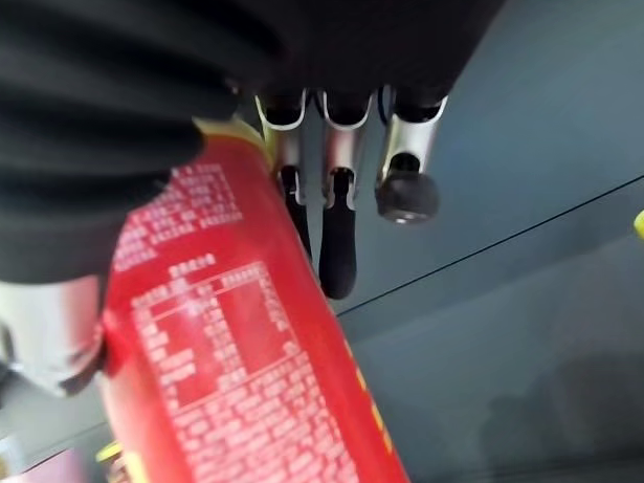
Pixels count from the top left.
**So how far away from us is point column 376, row 327 in this picture?
(A) 373 millimetres
(B) 102 millimetres
(C) 196 millimetres
(D) 712 millimetres**
A

**Compare the depth of point column 197, row 289 and point column 512, row 462. Which is farther?
(A) point column 197, row 289
(B) point column 512, row 462**
B

**I'd like to know how much farther point column 490, row 264 is than point column 287, row 465 from where the camera is.
(A) 472 millimetres
(B) 239 millimetres**
B

**Give the depth of point column 368, row 436 relative to the camera.
(A) 22 millimetres
(B) 84 millimetres
(C) 43 millimetres
(D) 11 millimetres**
B

**Tell me how far it is between point column 287, row 465 and point column 178, row 442.
(A) 48 millimetres
(B) 25 millimetres**
B

**What depth does the camera see point column 178, row 442 at?
(A) 71 millimetres
(B) 305 millimetres
(C) 147 millimetres
(D) 631 millimetres**
A

**How far apart, point to point, are point column 512, row 462 and point column 376, row 327?
(A) 173 millimetres
(B) 104 millimetres
(C) 287 millimetres**
A

